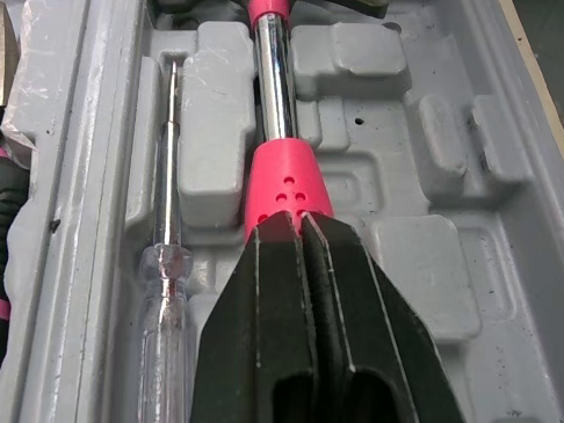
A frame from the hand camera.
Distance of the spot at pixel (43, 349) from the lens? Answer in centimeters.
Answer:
~8.8 cm
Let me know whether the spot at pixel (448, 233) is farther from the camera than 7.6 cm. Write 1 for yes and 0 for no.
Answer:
1
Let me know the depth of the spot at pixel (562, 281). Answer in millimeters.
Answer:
~109 mm
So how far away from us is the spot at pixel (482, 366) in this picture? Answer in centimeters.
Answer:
~10.8 cm
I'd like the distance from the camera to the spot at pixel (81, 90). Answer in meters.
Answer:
~0.121 m
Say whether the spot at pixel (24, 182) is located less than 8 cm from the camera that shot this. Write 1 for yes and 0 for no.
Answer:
0
